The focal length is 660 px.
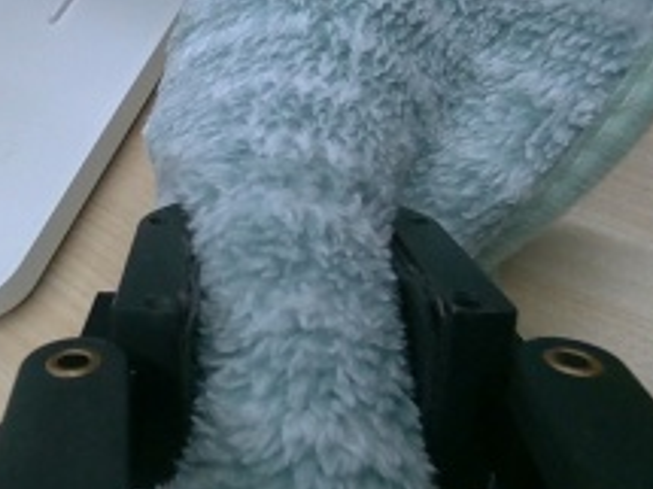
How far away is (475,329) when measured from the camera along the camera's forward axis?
0.240ft

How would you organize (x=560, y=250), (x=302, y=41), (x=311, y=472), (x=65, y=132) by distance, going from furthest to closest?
(x=65, y=132), (x=560, y=250), (x=302, y=41), (x=311, y=472)

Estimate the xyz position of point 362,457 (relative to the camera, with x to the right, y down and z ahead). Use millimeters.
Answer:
(3, 22, 71)

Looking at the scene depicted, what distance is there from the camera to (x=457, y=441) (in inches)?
3.06

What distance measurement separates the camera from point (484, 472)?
79 mm

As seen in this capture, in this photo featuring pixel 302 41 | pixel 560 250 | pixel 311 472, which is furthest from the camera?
pixel 560 250

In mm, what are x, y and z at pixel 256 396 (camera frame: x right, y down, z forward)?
(-8, 17, 73)

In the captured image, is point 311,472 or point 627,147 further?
point 627,147

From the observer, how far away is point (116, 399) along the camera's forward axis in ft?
0.20

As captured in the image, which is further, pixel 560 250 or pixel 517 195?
pixel 560 250

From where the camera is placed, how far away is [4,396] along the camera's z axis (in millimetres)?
134

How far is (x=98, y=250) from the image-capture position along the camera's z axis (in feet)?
0.49

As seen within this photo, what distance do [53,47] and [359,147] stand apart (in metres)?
0.13

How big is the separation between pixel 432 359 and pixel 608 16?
2.18 inches

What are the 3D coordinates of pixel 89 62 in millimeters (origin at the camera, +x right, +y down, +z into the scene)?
(-66, -50, 173)

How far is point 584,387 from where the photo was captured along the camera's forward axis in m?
0.07

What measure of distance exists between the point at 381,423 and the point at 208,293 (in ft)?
0.08

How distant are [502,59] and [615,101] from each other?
1.6 centimetres

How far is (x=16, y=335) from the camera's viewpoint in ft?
0.46

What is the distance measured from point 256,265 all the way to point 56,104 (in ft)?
0.37

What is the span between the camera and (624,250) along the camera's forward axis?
133 mm

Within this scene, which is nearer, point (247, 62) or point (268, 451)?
point (268, 451)

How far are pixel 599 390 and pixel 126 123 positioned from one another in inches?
5.34
